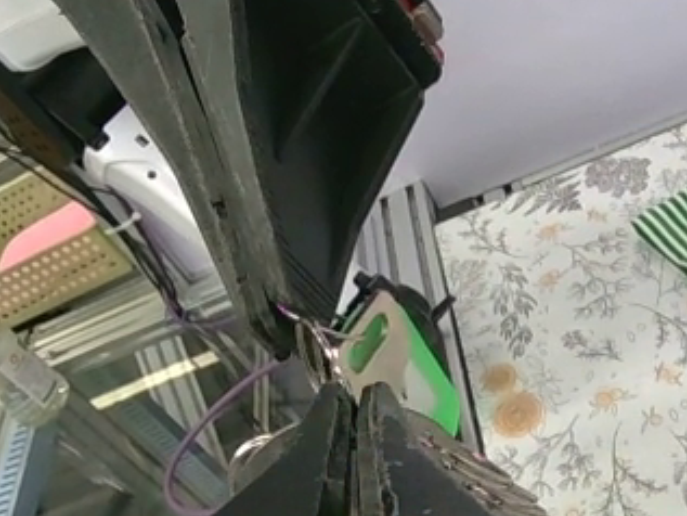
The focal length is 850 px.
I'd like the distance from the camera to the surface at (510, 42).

~798 millimetres

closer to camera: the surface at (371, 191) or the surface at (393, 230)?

the surface at (371, 191)

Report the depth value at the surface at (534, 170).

~883 millimetres

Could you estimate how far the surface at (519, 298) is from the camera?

~720 millimetres

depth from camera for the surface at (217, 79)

~168 millimetres

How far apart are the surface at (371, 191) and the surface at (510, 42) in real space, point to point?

~650 millimetres

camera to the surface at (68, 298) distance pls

~1042 millimetres

